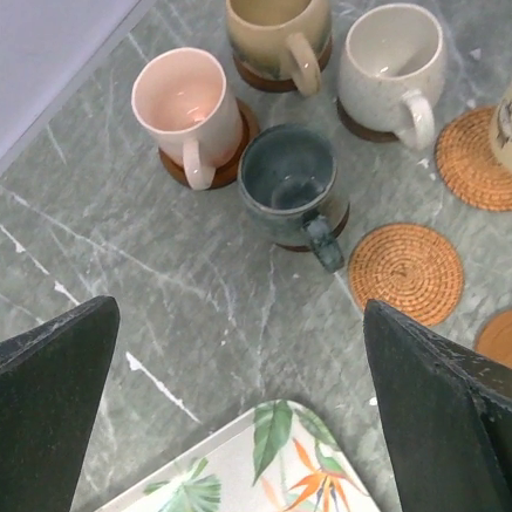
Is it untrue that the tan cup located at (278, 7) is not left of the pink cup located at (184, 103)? No.
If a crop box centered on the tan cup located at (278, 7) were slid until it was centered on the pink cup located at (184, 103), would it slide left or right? Left.
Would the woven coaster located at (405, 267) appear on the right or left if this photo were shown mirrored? Left.
